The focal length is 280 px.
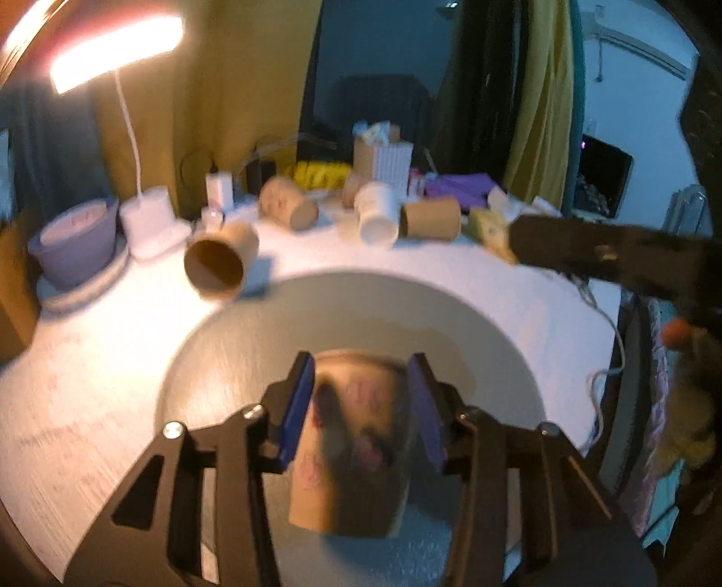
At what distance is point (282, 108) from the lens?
15.71 inches

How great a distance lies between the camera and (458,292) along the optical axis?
0.326m

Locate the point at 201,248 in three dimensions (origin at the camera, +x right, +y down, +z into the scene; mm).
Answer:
(-171, -50, 268)

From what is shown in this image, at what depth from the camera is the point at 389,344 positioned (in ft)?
0.808

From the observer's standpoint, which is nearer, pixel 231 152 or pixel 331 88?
pixel 231 152

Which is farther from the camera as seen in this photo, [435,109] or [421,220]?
[435,109]

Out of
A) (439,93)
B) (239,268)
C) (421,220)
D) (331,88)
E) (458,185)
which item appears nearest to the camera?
(239,268)

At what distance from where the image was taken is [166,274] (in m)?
0.300

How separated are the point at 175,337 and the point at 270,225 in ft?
0.831

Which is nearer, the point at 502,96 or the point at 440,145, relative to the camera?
the point at 502,96

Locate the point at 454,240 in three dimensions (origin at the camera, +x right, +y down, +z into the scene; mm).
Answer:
(159, -88, 435)

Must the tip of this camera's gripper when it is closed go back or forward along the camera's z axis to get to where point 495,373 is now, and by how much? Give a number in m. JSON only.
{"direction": "forward", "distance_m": 0.094}

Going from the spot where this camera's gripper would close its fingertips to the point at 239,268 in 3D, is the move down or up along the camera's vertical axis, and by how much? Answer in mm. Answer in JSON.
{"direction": "up", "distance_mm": 64}

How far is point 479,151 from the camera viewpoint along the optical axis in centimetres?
104.8

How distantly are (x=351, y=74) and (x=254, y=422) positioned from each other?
3.604 ft

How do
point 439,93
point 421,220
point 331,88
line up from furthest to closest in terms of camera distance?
point 439,93
point 331,88
point 421,220

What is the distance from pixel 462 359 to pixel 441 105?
4.085ft

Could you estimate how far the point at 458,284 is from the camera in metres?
0.342

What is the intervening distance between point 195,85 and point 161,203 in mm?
201

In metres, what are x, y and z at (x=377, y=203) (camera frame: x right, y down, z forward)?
(0.026, -0.127, 0.377)

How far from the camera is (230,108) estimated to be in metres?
0.345

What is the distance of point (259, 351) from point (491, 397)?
202 millimetres

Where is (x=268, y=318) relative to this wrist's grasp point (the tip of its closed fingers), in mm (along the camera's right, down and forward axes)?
(-86, -11, 127)

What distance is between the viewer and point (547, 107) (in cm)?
74.6

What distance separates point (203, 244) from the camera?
0.263 m

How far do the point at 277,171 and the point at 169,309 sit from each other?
34.4 centimetres

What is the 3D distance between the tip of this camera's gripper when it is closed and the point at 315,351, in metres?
0.109
